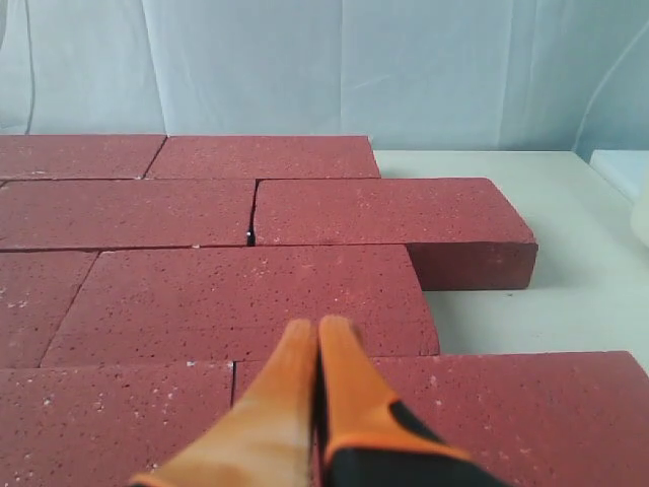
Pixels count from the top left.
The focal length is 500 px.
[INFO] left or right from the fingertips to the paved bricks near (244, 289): Left
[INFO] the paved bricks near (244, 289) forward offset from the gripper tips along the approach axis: 21.1 cm
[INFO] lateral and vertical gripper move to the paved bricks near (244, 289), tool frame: Left 5.2 cm, down 9.4 cm
